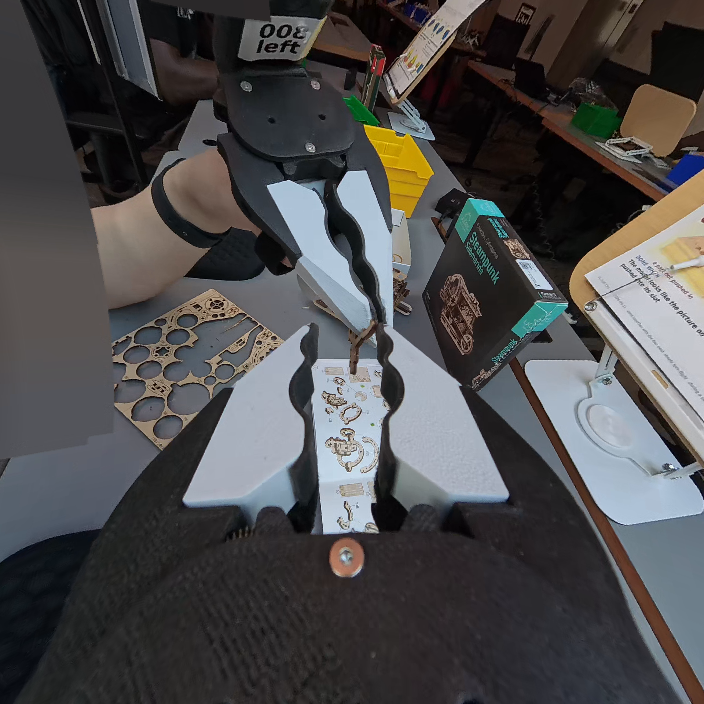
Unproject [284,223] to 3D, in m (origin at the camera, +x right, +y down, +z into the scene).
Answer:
(-0.035, -0.066, 0.152)

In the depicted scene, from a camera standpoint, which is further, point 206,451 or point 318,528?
point 318,528

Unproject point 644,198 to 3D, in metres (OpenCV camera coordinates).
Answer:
(1.370, -0.717, 1.384)

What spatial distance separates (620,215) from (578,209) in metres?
0.65

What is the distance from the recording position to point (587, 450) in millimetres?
384

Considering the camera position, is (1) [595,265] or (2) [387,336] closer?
(2) [387,336]

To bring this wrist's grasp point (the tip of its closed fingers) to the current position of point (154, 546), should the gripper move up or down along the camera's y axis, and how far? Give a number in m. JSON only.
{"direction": "down", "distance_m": 0.050}

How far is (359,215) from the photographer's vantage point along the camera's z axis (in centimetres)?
16.9

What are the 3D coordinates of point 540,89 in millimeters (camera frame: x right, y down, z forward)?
(1189, -1657, 1866)

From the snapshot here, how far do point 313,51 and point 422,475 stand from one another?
6.609 feet

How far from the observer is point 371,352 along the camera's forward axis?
0.42 metres

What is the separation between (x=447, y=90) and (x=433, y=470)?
17.675 feet

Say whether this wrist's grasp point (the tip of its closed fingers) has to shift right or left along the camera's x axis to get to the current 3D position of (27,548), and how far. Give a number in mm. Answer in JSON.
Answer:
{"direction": "left", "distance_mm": 239}

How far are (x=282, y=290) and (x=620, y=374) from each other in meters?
0.69

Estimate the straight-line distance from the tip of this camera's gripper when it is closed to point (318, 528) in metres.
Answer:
0.22

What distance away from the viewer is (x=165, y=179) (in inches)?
9.33

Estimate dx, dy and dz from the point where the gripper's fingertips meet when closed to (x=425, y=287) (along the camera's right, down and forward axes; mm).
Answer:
(125, -95, 344)

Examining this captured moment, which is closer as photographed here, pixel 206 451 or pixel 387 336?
pixel 206 451

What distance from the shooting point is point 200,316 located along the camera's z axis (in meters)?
0.39

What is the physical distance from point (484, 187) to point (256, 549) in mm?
3473

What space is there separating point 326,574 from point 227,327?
0.39 metres

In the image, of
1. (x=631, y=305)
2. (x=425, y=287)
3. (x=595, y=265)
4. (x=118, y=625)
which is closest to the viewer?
(x=118, y=625)

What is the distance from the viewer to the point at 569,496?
6.3cm

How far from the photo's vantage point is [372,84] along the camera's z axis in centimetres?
98.2

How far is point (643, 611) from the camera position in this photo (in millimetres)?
289

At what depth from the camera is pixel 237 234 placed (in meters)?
0.48

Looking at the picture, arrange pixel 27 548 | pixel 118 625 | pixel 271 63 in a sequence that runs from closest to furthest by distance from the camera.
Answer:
1. pixel 118 625
2. pixel 271 63
3. pixel 27 548
